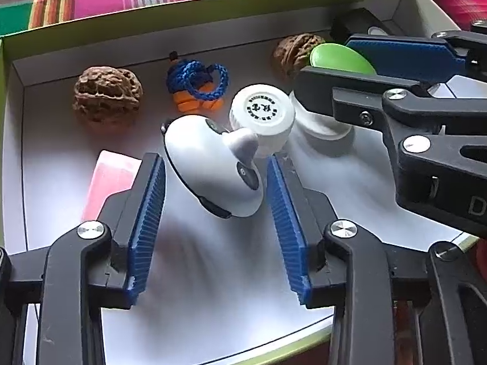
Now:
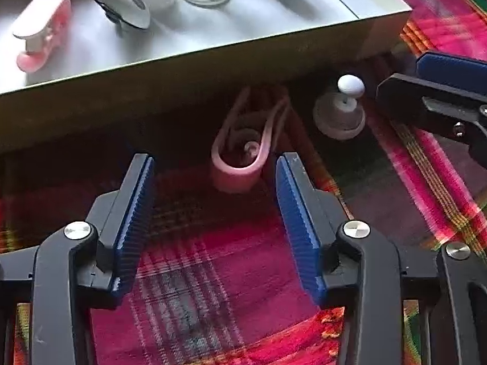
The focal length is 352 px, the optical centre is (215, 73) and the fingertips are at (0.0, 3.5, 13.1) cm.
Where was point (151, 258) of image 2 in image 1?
out of view
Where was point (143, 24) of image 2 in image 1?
[256, 208]
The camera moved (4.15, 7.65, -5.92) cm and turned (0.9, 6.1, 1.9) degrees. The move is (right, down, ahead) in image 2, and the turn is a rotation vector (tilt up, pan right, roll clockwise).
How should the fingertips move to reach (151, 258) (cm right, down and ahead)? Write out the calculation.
Same point in image 1: out of view, so can't triangulate
Depth ≈ 11.4 cm
Right of the camera ≈ -2.3 cm
Down from the camera ≈ 6.7 cm
From the fingertips = (right, down, depth) − fingertips = (-2.3, 6.7, 11.4) − (0.0, 3.5, 13.1) = (-2.3, 3.2, -1.7) cm
Is that point where the fingertips would close? no
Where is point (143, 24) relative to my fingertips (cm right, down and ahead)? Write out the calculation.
Same point in image 1: (256, 208)
Lens distortion: small
With the camera's turn undone = (256, 208) rotated by (-0.9, -6.1, -1.9) degrees = (223, 213)
Shift in y = 213 − 24 = 189 px
Pixels from centre = 213 − 73 = 140 px
Depth = (focal length × move down − pixels from centre × move ahead) / shift = (352 × 7.65 − 140 × (-5.92)) / 189 = (2692.8 − (-828.8)) / 189 = 3521.6 / 189 = 18.6 cm
Right of the camera = (x − centre x) × depth / focal length = (143 − 215) × 18.6 / 352 = -3.8 cm
Down from the camera = (y − centre y) × depth / focal length = (24 − 73) × 18.6 / 352 = -2.6 cm
From the fingertips = (right, down, depth) − fingertips = (-3.8, -2.6, 18.6) − (0.0, 3.5, 13.1) = (-3.8, -6.1, 5.5) cm
Is that point where the fingertips would close? no
